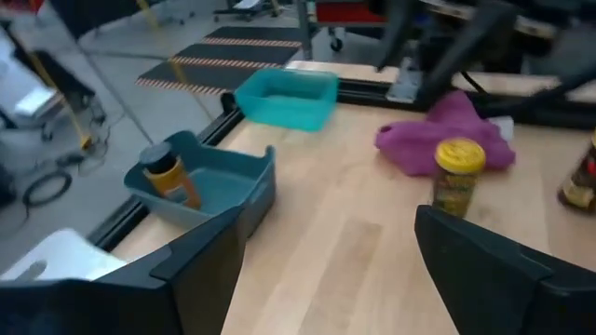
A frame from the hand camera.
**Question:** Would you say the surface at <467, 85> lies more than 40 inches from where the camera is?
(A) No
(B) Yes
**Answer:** A

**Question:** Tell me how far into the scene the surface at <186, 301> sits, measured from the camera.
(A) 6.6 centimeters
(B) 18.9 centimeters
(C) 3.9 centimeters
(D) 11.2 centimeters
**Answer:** A

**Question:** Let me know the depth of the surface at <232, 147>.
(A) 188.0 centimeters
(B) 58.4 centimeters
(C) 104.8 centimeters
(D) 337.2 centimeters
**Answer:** B

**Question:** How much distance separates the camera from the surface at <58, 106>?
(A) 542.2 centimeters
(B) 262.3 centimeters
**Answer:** B

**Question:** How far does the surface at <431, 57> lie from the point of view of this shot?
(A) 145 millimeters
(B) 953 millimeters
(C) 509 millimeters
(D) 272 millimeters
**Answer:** C

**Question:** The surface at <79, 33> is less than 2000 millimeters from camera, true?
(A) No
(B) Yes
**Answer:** A

